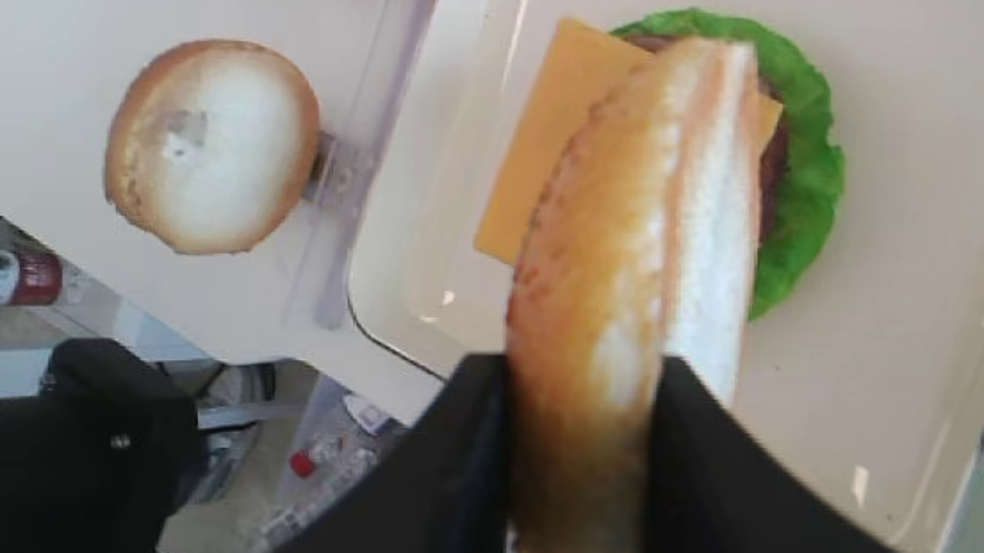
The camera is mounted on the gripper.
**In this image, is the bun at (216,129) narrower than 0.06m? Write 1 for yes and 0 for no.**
0

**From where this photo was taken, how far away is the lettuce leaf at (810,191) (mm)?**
Roughly 288mm from the viewpoint.

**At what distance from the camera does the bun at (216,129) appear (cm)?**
That's 36.6cm.

